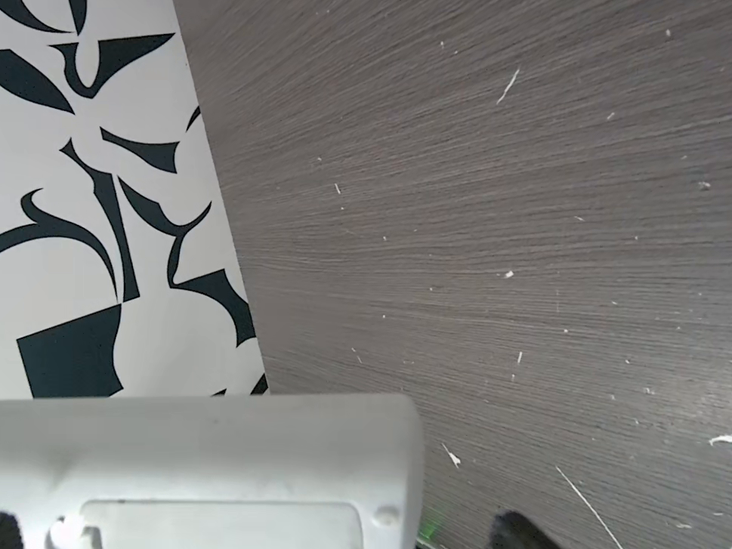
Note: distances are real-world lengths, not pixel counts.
The point at (417,493) and the point at (108,508) sit about 7 cm from each other.
In terms of distance to the camera, between the point at (483,240) and the point at (358,232) the larger belongs to the point at (358,232).
The depth of the point at (20,44) is 54 cm.
Judging by eye, the point at (471,118) is 36 cm from the camera.
The direct distance between the point at (358,232) and the point at (712,213) works out to 26 cm.
When the point at (108,508) and the point at (712,213) are compared by distance to the camera, the closer is the point at (108,508).
Measured from the camera, the point at (417,493) is 12 cm away.
